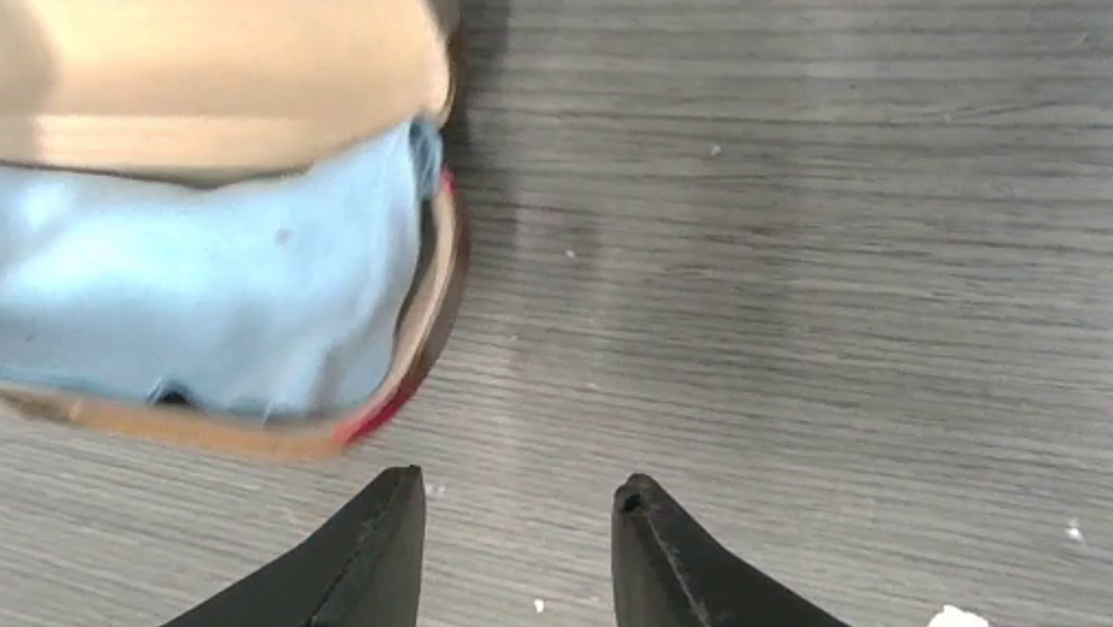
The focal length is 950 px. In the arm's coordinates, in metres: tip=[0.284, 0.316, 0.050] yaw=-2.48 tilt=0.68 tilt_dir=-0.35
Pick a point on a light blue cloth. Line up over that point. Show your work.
Light blue cloth: at (136, 290)
Where the gripper would land: (597, 412)
Error right in the picture ≈ -0.087 m
Error up in the picture ≈ 0.022 m
Picture right, in the arm's axes = (cos(yaw), sin(yaw)) = (cos(-2.48), sin(-2.48)) = (-0.789, -0.614)
Picture up, in the arm's axes = (-sin(yaw), cos(yaw)) = (0.614, -0.789)
Move = error right · picture right + error up · picture up = -0.087 · (-0.789, -0.614) + 0.022 · (0.614, -0.789) = (0.082, 0.036) m
Goal = tip + move = (0.284, 0.316) + (0.082, 0.036) = (0.366, 0.352) m
Length of the move = √(0.082² + 0.036²) = 0.090 m
Lined up before moving (within 0.02 m)? 0.090 ≥ 0.02, so no
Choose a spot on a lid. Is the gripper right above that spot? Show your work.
Lid: at (163, 7)
Where the gripper would land: (597, 412)
Error right in the picture ≈ -0.080 m
Error up in the picture ≈ 0.075 m
Picture right, in the arm's axes = (cos(yaw), sin(yaw)) = (cos(-2.48), sin(-2.48)) = (-0.789, -0.614)
Picture up, in the arm's axes = (-sin(yaw), cos(yaw)) = (0.614, -0.789)
Move = error right · picture right + error up · picture up = -0.080 · (-0.789, -0.614) + 0.075 · (0.614, -0.789) = (0.109, -0.010) m
Goal = tip + move = (0.284, 0.316) + (0.109, -0.010) = (0.393, 0.306) m
Length of the move = √(0.109² + (-0.010)²) = 0.109 m
Lined up (within 0.02 m)? 0.109 ≥ 0.02, so no
